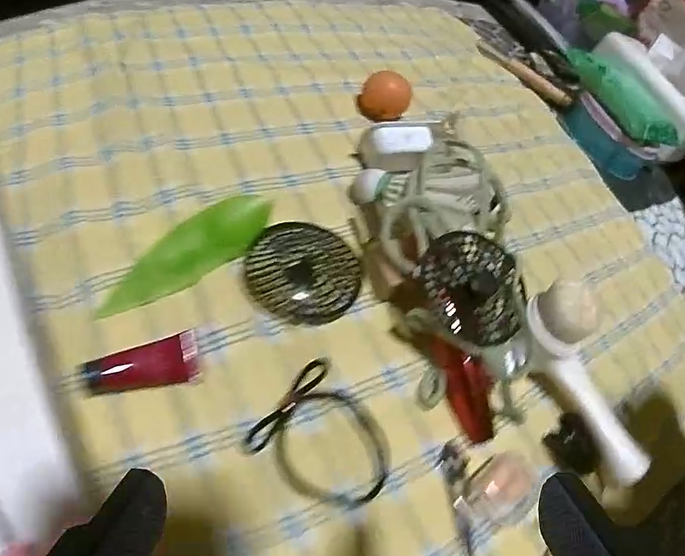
Q1. Distance of the surface at (382, 360) from the lens? Measure in cm. Number only.
A1. 25.4

Q2. nearer the camera? the surface at (98, 225) or the surface at (129, 509)
A2. surface at (129, 509)

Q3. In the actual world, the surface at (403, 406) is how far from the surface at (68, 336)? Measure in cm. Number only.
A3. 17.1

Q4. Work out how far the surface at (68, 336) is from the camera's viewpoint. Measure in cm. Number only.
A4. 20.7

